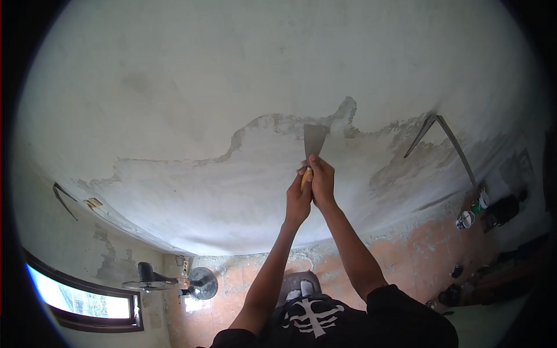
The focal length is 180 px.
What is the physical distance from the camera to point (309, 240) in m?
1.50

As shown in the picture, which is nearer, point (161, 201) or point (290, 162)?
point (290, 162)

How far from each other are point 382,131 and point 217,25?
1.593ft

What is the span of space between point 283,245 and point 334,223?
0.13m

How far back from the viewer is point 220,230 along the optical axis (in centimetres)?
94.9

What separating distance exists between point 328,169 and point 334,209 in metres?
0.09

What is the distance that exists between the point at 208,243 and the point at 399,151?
1.33 metres

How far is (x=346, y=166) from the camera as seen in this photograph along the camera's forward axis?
593 mm

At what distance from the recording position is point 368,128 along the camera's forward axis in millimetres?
444

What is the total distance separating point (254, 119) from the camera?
1.222 feet

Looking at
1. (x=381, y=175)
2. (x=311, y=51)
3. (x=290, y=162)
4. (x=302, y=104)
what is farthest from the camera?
(x=381, y=175)

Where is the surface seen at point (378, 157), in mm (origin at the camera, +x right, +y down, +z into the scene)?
(335, -47, 576)

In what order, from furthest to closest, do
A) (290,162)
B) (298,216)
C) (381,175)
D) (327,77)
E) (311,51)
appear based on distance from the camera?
(381,175)
(290,162)
(298,216)
(327,77)
(311,51)

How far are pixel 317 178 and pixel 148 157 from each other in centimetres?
46.4

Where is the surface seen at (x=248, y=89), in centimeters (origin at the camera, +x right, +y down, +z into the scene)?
(-6.9, -15.5, 30.8)

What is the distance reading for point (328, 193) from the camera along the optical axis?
0.40m

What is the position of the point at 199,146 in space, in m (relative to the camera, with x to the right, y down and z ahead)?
(-0.213, -0.061, 0.405)

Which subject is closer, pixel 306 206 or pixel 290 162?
pixel 306 206

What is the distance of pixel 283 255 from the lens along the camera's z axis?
0.39m

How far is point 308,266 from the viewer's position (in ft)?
5.42

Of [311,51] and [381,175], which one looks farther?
[381,175]

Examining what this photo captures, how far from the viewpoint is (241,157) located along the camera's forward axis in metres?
0.47

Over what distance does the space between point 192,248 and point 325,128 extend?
1506 mm
